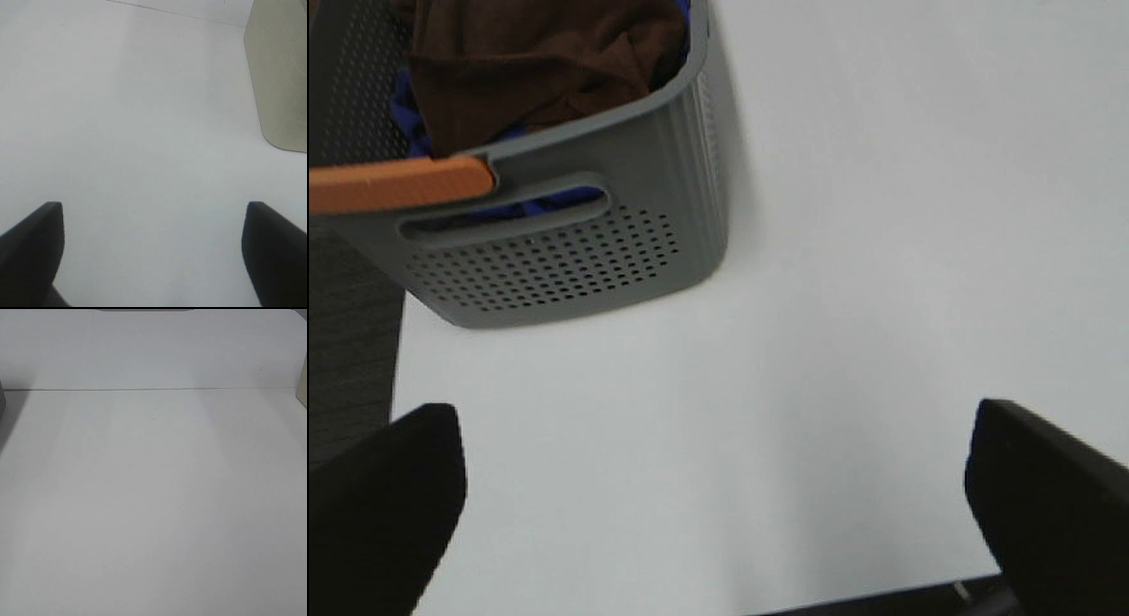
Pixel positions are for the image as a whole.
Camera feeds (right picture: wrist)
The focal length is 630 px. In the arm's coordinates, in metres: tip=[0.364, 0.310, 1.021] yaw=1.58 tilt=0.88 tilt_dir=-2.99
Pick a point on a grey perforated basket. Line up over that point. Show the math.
Grey perforated basket: pixel (567, 257)
Going straight down, the gripper lands at: (785, 575)
Offset right in the picture: about -0.124 m
Offset up in the picture: about 0.176 m
Picture right, in the arm's axes = (cos(yaw), sin(yaw)) = (cos(1.58), sin(1.58)) = (-0.009, 1.000)
Picture up, in the arm's axes = (-sin(yaw), cos(yaw)) = (-1.000, -0.009)
Move = offset right * picture right + offset up * picture up = -0.124 * (-0.009, 1.000) + 0.176 * (-1.000, -0.009) = (-0.175, -0.126) m
New position = tip + move = (0.364, 0.310) + (-0.175, -0.126) = (0.189, 0.184) m
Length of the move = sqrt((-0.175)^2 + (-0.126)^2) = 0.216 m
Already lined up (within 0.02 m)? 0.216 >= 0.02, so no
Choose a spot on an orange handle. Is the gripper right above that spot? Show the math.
Orange handle: pixel (392, 184)
Going straight down, the gripper lands at: (785, 575)
Offset right in the picture: about -0.177 m
Offset up in the picture: about 0.162 m
Picture right, in the arm's axes = (cos(yaw), sin(yaw)) = (cos(1.58), sin(1.58)) = (-0.009, 1.000)
Picture up, in the arm's axes = (-sin(yaw), cos(yaw)) = (-1.000, -0.009)
Move = offset right * picture right + offset up * picture up = -0.177 * (-0.009, 1.000) + 0.162 * (-1.000, -0.009) = (-0.160, -0.178) m
New position = tip + move = (0.364, 0.310) + (-0.160, -0.178) = (0.204, 0.132) m
Length of the move = sqrt((-0.160)^2 + (-0.178)^2) = 0.239 m
Lined up (within 0.02 m)? 0.239 >= 0.02, so no
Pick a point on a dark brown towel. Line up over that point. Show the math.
Dark brown towel: pixel (535, 57)
Going straight down, the gripper lands at: (785, 575)
Offset right in the picture: about -0.152 m
Offset up in the picture: about 0.318 m
Picture right, in the arm's axes = (cos(yaw), sin(yaw)) = (cos(1.58), sin(1.58)) = (-0.009, 1.000)
Picture up, in the arm's axes = (-sin(yaw), cos(yaw)) = (-1.000, -0.009)
Move = offset right * picture right + offset up * picture up = -0.152 * (-0.009, 1.000) + 0.318 * (-1.000, -0.009) = (-0.317, -0.155) m
New position = tip + move = (0.364, 0.310) + (-0.317, -0.155) = (0.047, 0.155) m
Length of the move = sqrt((-0.317)^2 + (-0.155)^2) = 0.353 m
Already lined up (within 0.02 m)? 0.353 >= 0.02, so no
